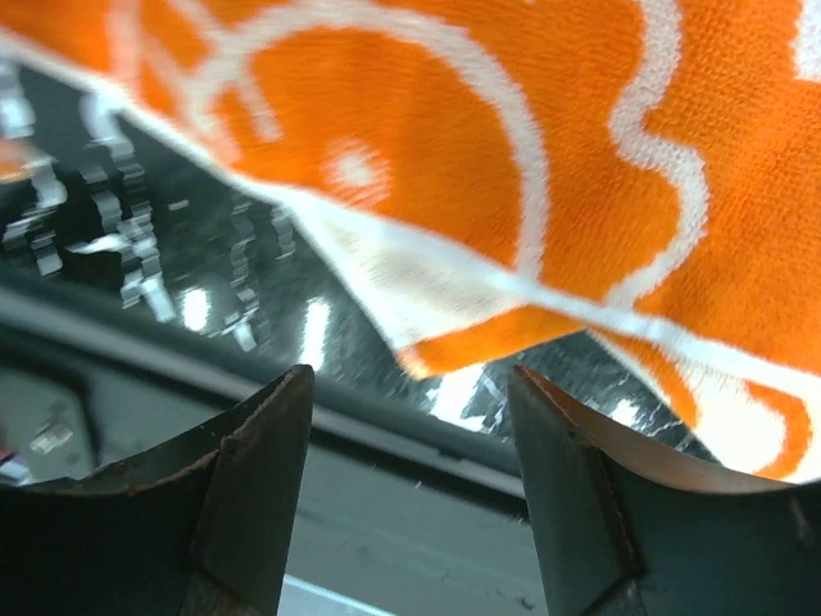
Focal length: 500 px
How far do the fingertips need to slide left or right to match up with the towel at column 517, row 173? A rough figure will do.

Probably 24 mm right.

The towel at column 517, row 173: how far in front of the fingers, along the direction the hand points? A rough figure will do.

13 mm more.

